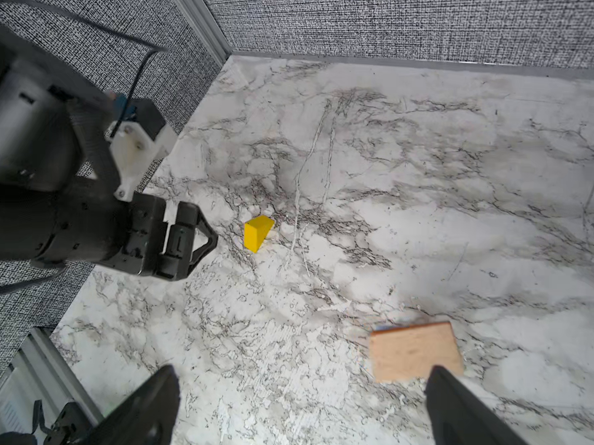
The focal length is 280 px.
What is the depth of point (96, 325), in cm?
52.5
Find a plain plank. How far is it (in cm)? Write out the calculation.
Pixel: (414, 350)
Opposite edges: (369, 357), (457, 347)
Size in the image = √((457 − 369)² + (357 − 347)²) = 89 px
Actual size ≈ 5.9 cm
Distance from the camera = focal length × actual size ÷ size in the image = 280 × 5.9 ÷ 89 = 18.6 cm
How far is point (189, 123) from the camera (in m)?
0.660
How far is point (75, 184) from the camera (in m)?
0.210
